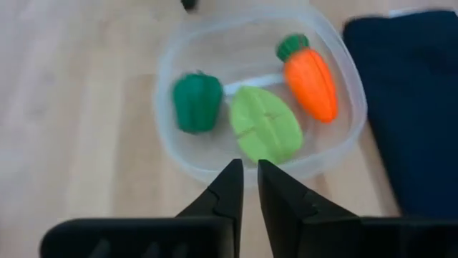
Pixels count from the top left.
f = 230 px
The width across the orange carrot works out to 37 mm.
The longest measurement of the orange carrot is around 88 mm.
The estimated depth of the orange carrot from the camera is 198 mm.
